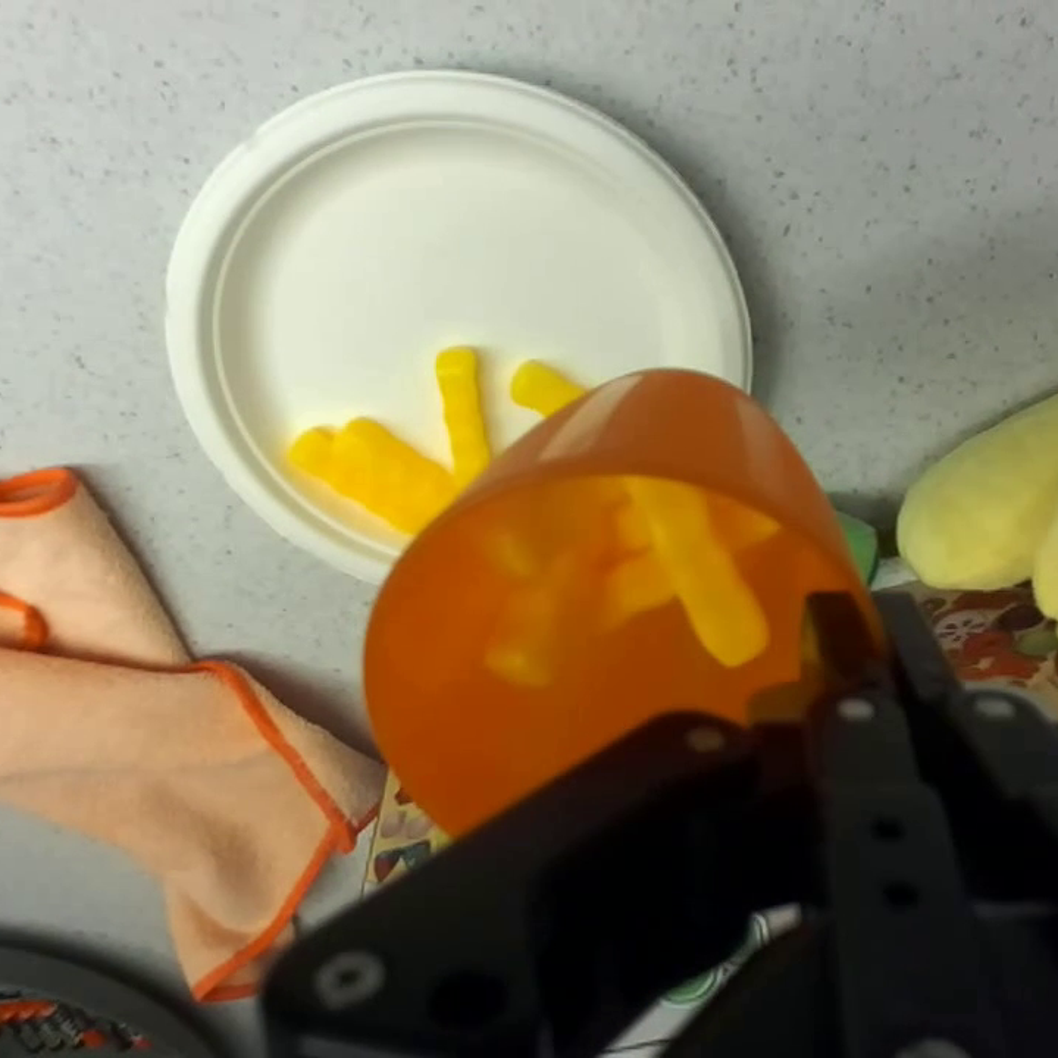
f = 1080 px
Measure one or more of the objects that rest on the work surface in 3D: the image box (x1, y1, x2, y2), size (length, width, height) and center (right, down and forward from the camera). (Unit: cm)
1. white plate: [166, 72, 751, 582], [17.1, 12.8, 2.0], [-3.1, -6.7, 33.3] cm

